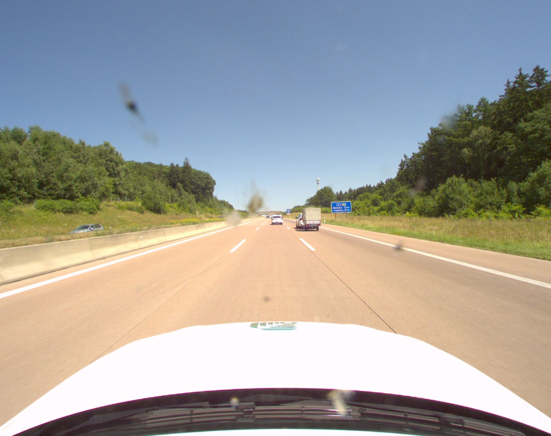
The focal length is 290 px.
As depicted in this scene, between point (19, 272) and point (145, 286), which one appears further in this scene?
point (19, 272)

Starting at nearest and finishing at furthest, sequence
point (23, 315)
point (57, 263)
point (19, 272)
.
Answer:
point (23, 315) < point (19, 272) < point (57, 263)

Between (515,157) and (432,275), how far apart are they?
45.4 meters

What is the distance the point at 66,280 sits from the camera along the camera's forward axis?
7.10m

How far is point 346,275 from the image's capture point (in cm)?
715

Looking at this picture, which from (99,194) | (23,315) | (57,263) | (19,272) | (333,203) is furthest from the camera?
(99,194)

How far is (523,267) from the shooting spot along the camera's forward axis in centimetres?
792

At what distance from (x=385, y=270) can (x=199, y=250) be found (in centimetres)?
807

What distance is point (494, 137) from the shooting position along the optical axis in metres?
59.5

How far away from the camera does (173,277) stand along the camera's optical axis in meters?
7.36

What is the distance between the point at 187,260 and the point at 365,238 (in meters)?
11.3

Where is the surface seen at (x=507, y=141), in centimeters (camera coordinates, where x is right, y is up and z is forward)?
(3501, 1148, 4420)

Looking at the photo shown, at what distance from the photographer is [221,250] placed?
42.0 feet

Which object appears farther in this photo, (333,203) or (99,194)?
(99,194)

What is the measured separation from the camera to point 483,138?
5912cm

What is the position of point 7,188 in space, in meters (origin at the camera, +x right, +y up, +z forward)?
(-41.62, 4.42, 43.80)

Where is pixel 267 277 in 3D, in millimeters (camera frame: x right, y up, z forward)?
(-216, -1437, 7065)

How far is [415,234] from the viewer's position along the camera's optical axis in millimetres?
19513

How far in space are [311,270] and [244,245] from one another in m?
7.08

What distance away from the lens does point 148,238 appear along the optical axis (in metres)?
15.1

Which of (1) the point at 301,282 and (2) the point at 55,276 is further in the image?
(2) the point at 55,276

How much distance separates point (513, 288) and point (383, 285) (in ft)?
7.94

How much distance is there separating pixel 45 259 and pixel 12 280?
4.40ft
